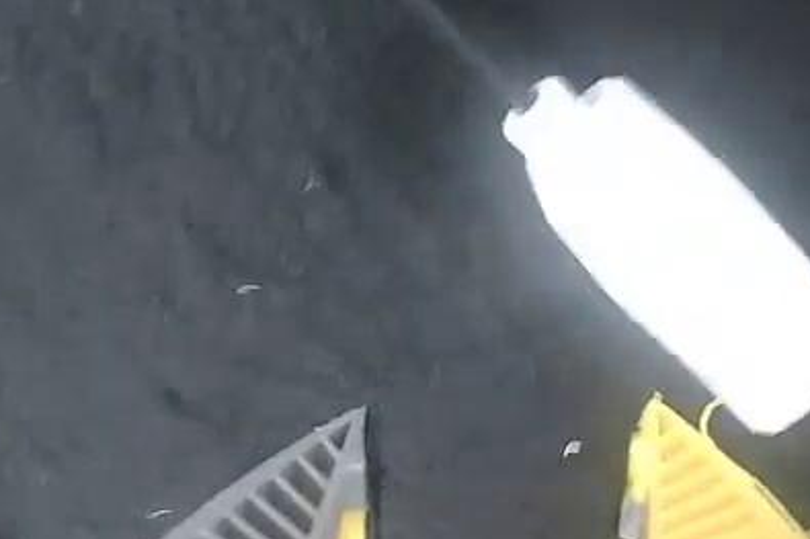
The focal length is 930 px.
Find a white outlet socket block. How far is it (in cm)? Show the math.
Position in the image: (687, 251)
Opposite edges: (618, 306), (742, 183)
Apparent size = sqrt((742 - 618)**2 + (306 - 183)**2) = 175 px
Real size ~ 2.8 cm
Depth = focal length * real size / apparent size = 930 * 2.8 / 175 = 14.9 cm
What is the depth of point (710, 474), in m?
0.114
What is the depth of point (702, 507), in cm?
10.8
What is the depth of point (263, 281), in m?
0.155
